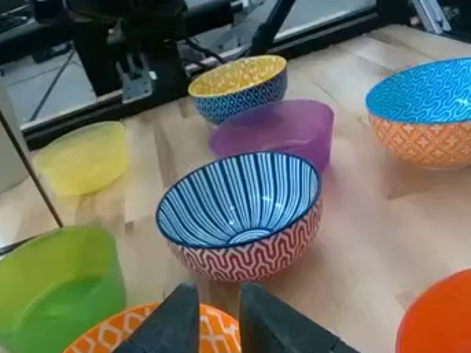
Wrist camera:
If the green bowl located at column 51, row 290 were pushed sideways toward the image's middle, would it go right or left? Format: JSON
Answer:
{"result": "right"}
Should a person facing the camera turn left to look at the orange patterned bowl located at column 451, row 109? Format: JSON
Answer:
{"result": "yes"}
